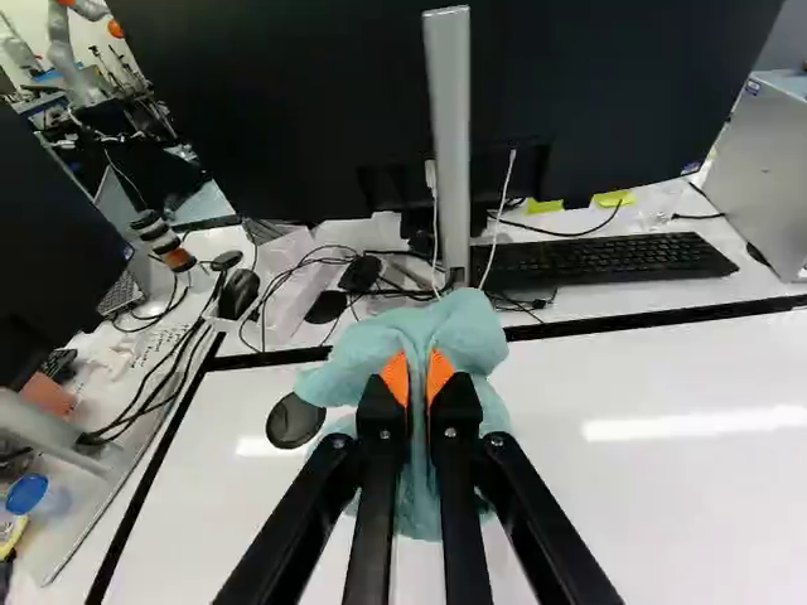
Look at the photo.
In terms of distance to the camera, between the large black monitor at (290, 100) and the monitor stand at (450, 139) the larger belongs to the large black monitor.
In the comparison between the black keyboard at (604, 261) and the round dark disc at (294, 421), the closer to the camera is the round dark disc.
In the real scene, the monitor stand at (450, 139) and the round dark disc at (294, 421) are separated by 408 mm, point to point.
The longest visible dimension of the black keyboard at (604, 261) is 389 mm.
